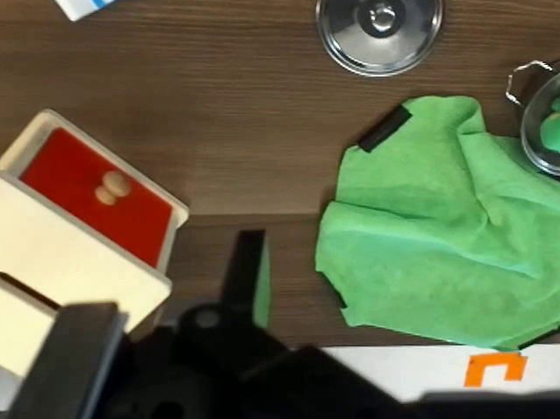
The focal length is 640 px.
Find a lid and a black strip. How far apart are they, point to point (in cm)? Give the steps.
Lid: pixel (381, 3), depth ≈ 48.6 cm
Black strip: pixel (384, 129), depth ≈ 53.0 cm
Difference across the image ≈ 9.1 cm
Depth difference = 53.0 - 48.6 = 4.4 cm
Distance = √(difference across the image² + depth difference²) = √(9.1² + 4.4²) = 10.1 cm
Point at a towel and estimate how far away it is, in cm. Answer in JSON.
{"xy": [466, 249], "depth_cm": 58.8}
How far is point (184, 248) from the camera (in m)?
0.589
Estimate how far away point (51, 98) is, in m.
0.512
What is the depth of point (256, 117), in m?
0.528
